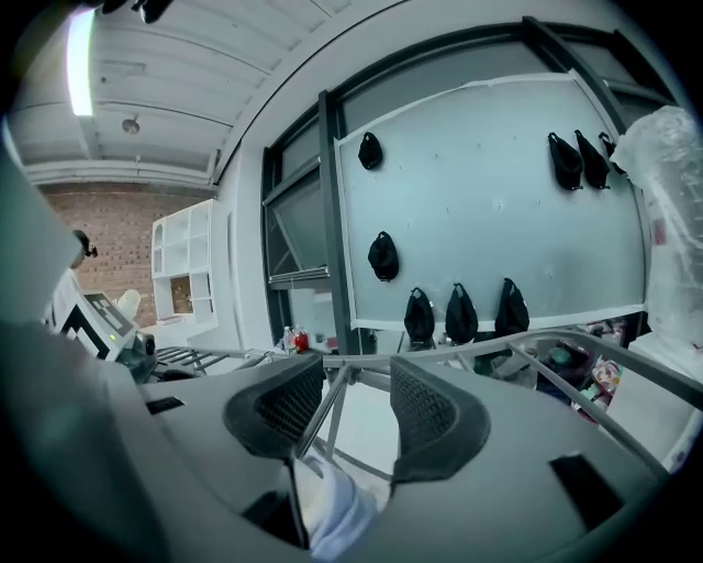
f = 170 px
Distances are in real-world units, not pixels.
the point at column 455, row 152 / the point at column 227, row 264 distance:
1937 millimetres
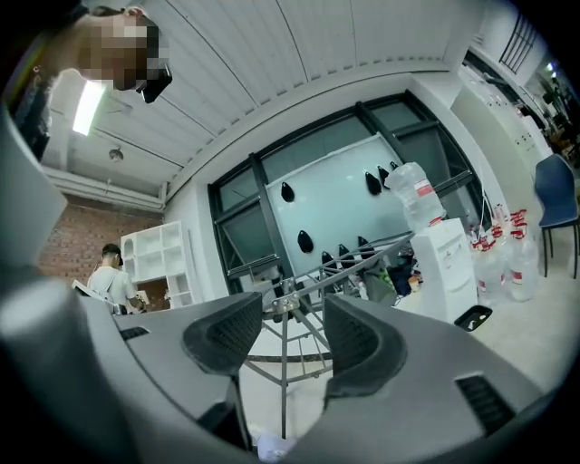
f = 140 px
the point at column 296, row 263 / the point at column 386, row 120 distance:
2208 millimetres
